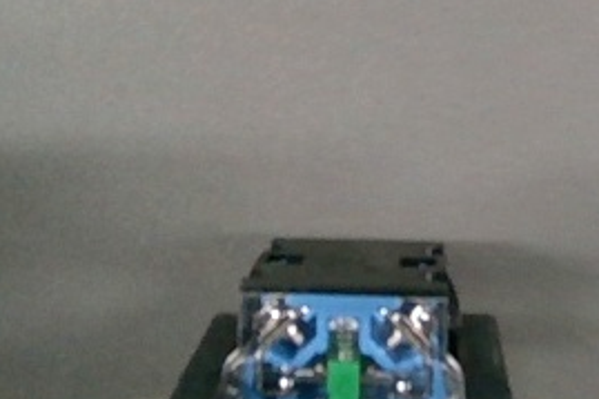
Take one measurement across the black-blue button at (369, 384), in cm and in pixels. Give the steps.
Actual size ~ 3.8 cm
Opposite edges: (226, 384), (466, 384)
Size in the image = 466 - 226 = 240 px
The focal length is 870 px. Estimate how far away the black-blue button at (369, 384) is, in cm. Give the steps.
Distance from the camera = focal length * actual size / size in the image = 870 * 3.8 / 240 = 13.8 cm
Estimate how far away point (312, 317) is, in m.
0.137
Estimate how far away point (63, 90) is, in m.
0.188
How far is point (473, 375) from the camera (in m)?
0.136
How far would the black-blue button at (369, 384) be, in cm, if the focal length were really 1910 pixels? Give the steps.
Distance from the camera = focal length * actual size / size in the image = 1910 * 3.8 / 240 = 30.2 cm
